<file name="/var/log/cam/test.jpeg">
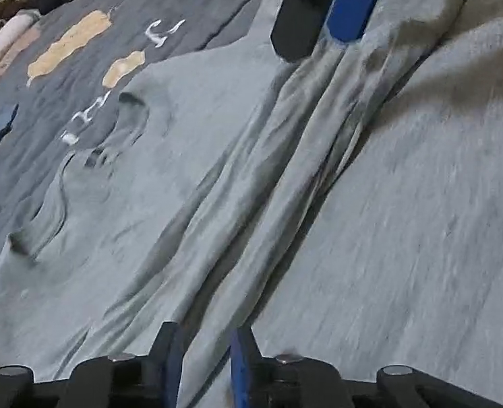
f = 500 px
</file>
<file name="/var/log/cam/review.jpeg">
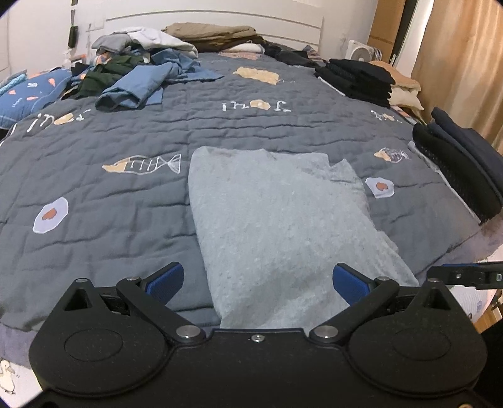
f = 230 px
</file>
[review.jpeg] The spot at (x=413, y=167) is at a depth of 0.491 metres.
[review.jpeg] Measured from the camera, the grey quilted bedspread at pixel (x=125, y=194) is 0.291 metres away.
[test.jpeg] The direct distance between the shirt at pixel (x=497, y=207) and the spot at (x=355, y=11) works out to 0.109 metres.
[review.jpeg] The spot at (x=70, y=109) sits 0.461 metres from the camera.
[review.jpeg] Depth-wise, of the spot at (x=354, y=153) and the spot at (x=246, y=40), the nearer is the spot at (x=354, y=153).
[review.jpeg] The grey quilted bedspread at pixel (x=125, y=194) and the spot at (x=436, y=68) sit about 1.936 metres from each other.
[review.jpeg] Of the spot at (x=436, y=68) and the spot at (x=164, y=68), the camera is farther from the spot at (x=436, y=68).
